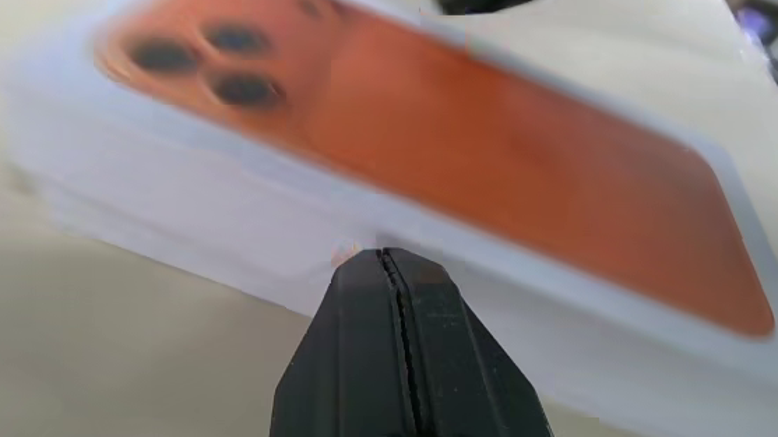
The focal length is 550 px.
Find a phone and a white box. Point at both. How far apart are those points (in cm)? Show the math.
Phone: pixel (239, 45), depth ≈ 11.7 cm
White box: pixel (133, 173), depth ≈ 10.4 cm
Offset across the image ≈ 3.4 cm
Depth offset = 11.7 - 10.4 = 1.3 cm
Total distance = √(offset across the image² + depth offset²) = √(3.4² + 1.3²) = 3.6 cm
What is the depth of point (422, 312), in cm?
7.1
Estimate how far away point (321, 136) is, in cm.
10.4
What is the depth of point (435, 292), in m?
0.074
